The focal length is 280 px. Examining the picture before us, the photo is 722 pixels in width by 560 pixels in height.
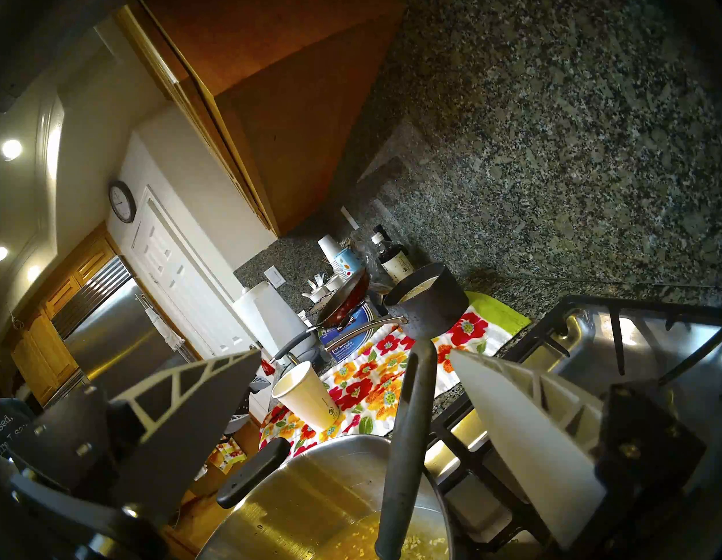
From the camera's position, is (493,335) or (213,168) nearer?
(493,335)

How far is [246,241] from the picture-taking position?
59.84 inches

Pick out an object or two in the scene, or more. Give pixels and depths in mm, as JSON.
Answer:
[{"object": "wall clock", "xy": [122, 201], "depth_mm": 1629}, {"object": "steel fridge", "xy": [119, 334], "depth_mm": 1942}]

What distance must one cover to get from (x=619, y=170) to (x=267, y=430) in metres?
0.761

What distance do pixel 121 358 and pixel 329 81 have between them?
2606 millimetres

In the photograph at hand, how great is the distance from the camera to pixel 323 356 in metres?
0.794

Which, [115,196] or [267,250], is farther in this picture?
[115,196]

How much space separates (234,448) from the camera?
211.1cm

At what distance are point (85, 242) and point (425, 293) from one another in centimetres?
272.5

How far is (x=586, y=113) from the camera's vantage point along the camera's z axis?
0.766 feet

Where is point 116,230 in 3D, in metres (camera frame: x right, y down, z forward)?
(-1.881, -0.378, 1.866)

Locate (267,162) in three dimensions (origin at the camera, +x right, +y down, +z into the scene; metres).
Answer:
(-0.182, -0.227, 0.521)

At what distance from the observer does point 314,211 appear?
1472mm

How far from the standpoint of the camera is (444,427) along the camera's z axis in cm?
30.1

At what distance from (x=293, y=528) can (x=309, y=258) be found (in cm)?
142.7

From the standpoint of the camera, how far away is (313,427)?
1.549 ft

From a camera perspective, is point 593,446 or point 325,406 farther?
point 325,406

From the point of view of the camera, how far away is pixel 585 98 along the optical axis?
8.81 inches
